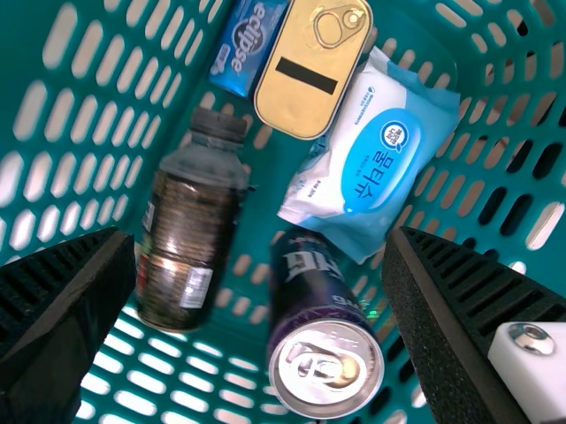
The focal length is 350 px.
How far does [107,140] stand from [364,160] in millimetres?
168

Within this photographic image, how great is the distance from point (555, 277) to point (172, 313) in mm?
227

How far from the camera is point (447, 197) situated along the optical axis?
0.235 metres

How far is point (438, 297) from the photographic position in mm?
82

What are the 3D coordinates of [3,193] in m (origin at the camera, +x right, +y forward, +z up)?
(-0.128, 0.157, 0.006)

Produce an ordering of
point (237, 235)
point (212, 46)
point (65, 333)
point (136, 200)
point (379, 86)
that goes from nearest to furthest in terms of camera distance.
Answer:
point (65, 333), point (379, 86), point (212, 46), point (136, 200), point (237, 235)

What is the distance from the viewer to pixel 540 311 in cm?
7.2

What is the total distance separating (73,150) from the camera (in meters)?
0.186

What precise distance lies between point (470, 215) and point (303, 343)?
129mm

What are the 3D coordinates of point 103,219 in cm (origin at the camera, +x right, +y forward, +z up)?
(-13.4, 25.5, -1.0)

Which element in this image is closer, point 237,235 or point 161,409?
point 161,409

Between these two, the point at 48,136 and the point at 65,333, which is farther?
the point at 48,136

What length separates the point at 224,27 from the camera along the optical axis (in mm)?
258

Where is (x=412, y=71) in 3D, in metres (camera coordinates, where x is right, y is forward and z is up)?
(0.098, 0.258, 0.102)

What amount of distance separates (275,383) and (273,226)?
0.512 feet

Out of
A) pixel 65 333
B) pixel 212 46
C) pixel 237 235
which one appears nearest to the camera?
pixel 65 333

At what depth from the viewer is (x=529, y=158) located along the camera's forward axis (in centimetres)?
18.9

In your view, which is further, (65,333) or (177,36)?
(177,36)

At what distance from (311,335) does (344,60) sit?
0.178 metres

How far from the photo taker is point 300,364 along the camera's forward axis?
162 mm

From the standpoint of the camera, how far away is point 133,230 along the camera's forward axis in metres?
0.304

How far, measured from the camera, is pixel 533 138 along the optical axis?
19.2cm

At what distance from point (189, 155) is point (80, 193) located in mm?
72
